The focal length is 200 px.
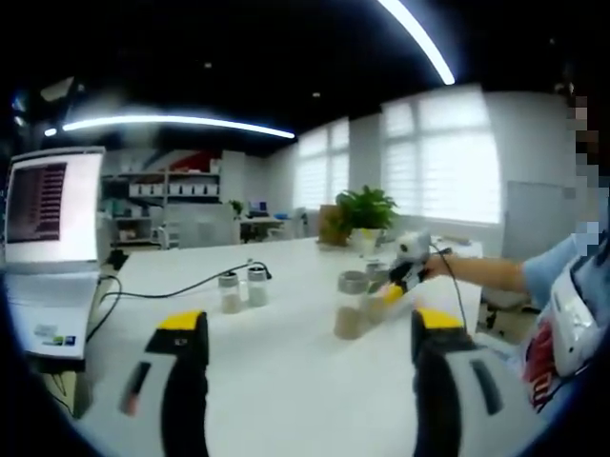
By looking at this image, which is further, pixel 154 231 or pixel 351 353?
pixel 154 231

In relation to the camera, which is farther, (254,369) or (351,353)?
(351,353)

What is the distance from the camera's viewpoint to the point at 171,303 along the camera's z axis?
1.244ft

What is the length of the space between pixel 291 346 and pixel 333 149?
3694mm

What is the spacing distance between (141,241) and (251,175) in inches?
137.30

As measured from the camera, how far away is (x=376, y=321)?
378 mm

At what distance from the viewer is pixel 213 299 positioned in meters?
0.448

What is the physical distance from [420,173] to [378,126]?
1.037 metres

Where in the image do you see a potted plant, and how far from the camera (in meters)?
[363, 213], 1.048 meters

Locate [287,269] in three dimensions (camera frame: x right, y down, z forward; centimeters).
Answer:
(-8.7, 16.6, 74.3)

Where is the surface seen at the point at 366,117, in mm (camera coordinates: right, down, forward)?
(927, -1796, 2844)

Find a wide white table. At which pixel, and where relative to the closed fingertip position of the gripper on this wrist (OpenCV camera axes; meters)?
(286,381), offset (-0.031, 0.169, 0.093)

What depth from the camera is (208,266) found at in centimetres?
71.2

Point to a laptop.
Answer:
(52, 238)

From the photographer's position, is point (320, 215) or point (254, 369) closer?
point (254, 369)

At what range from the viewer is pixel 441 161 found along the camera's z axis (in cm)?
202.4

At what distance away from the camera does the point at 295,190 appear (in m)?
4.536

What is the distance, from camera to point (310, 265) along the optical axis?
0.817m

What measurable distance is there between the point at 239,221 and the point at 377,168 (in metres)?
2.271

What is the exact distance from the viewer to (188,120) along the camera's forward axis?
8.864ft
